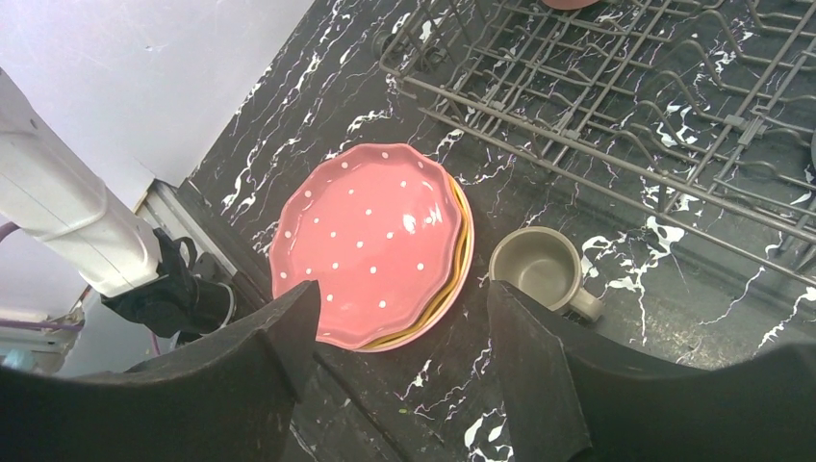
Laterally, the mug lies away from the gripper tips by 0.115 m right.
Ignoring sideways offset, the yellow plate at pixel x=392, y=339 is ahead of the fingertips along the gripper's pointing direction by 0.080 m.
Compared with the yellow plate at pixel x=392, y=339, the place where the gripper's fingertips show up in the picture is higher.
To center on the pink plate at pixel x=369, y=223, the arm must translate left.
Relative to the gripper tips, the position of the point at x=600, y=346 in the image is lower.
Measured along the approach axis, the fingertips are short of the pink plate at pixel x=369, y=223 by 0.181 m.
